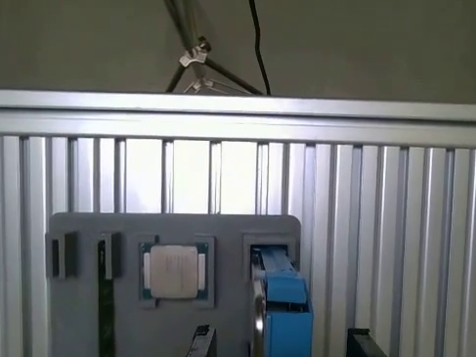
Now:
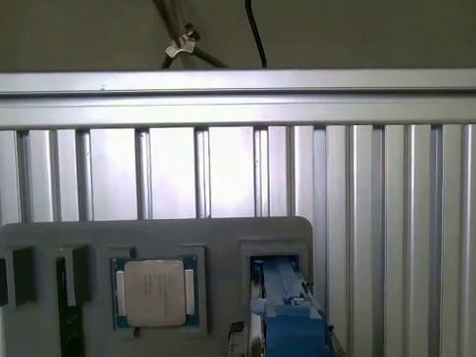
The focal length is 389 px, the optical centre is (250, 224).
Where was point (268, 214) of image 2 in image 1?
[266, 212]
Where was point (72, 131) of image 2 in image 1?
[112, 139]
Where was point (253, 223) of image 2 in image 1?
[254, 219]
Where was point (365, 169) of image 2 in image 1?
[345, 180]
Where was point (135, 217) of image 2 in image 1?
[159, 210]
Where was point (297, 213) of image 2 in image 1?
[289, 213]
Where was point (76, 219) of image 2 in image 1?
[112, 210]
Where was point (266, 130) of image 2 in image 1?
[267, 145]
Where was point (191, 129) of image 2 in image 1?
[207, 142]
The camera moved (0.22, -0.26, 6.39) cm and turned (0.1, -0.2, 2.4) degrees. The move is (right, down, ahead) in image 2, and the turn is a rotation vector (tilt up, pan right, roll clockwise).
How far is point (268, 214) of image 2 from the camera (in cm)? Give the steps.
Match in image 1: (266, 212)
Lens distortion: small
Without the rotation = (266, 212) rotated by (-0.1, 0.2, -2.4) degrees = (267, 212)
Disparity in y = 212 − 214 = -2 px, too small to triangulate
Depth by eye ≈ 26.1 cm
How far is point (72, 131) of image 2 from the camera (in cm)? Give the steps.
Match in image 1: (112, 139)
Lens distortion: small
Without the rotation = (112, 139) rotated by (-0.1, 0.2, -2.4) degrees = (110, 146)
Disparity in x = 110 − 72 = 38 px
Pixels from centre = 110 − 250 = -140 px
Depth = (focal length × move right − pixels from centre × move ahead) ÷ disparity = (389 × 0.22 − (-140) × 6.39) ÷ 38 = (85.58 − (-894.6)) ÷ 38 = 980.18 ÷ 38 = 25.8 cm
